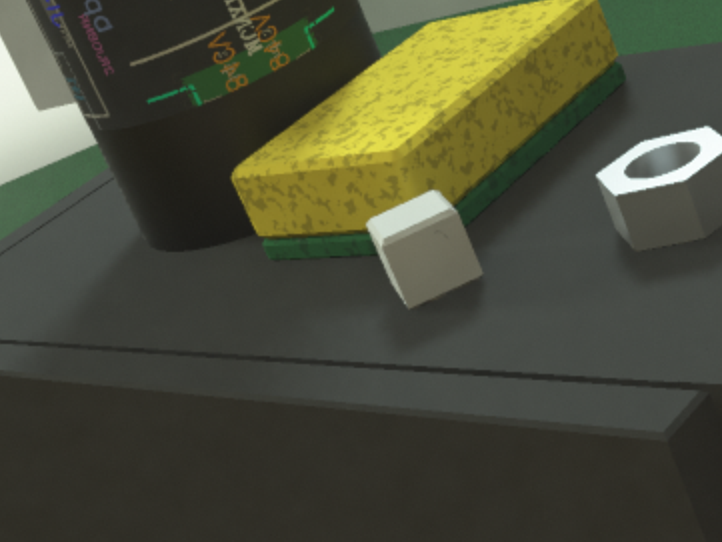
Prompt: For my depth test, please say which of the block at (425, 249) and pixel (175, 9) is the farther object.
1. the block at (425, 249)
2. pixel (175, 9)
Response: 2

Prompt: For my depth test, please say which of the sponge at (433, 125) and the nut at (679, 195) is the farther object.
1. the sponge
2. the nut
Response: 1

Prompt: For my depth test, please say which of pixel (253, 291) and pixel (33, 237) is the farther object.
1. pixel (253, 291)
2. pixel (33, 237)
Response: 2

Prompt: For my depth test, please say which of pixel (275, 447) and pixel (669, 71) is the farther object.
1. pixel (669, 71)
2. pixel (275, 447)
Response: 1

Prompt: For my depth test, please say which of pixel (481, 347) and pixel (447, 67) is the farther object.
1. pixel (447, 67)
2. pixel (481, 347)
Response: 1

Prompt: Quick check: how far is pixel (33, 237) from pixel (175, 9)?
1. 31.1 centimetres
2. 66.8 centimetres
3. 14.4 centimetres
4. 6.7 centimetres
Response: 3

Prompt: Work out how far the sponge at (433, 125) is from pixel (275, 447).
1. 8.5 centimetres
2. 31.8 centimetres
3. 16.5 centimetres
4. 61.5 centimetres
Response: 1

